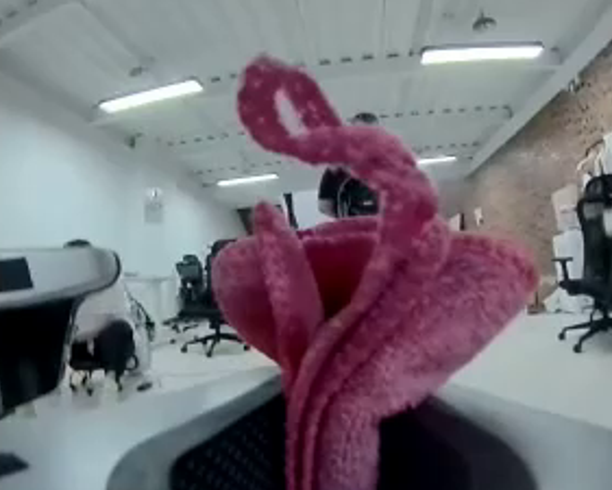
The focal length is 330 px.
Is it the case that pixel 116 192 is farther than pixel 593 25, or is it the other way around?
pixel 116 192

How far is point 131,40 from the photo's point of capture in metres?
2.55

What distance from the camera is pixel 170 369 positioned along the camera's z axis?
2.55m

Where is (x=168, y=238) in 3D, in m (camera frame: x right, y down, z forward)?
(-2.334, -0.081, 5.390)

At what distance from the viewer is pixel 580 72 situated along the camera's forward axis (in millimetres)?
2464

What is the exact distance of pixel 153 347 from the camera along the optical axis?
130.72 inches

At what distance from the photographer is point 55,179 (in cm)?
319.3

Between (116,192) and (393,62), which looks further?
(116,192)

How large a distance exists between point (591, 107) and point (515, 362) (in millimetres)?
2649

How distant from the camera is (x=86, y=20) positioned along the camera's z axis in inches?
85.25

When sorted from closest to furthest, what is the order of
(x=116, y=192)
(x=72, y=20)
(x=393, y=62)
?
1. (x=72, y=20)
2. (x=393, y=62)
3. (x=116, y=192)

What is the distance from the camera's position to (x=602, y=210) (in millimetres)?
1660

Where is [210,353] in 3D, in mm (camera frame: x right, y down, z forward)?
(-893, 1025, 2986)

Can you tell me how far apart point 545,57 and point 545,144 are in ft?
3.58

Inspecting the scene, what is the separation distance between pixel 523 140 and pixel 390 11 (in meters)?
2.85

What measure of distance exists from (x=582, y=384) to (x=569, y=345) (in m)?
0.80

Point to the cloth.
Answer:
(360, 299)

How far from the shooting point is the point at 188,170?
20.195 ft
